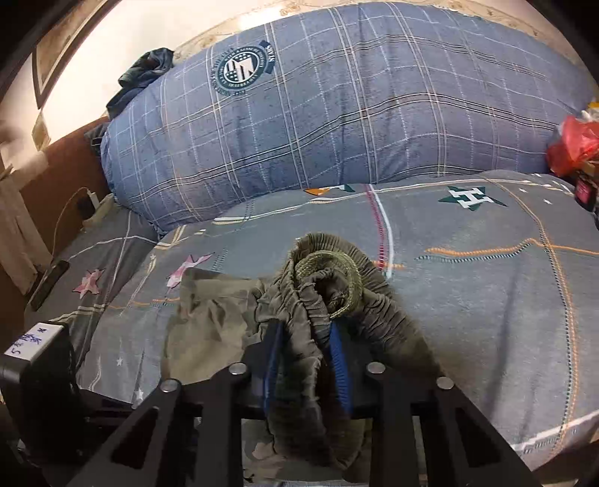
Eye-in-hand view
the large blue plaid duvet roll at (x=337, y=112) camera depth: 41.1 cm
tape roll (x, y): no tape roll visible
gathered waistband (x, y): (x=326, y=277)
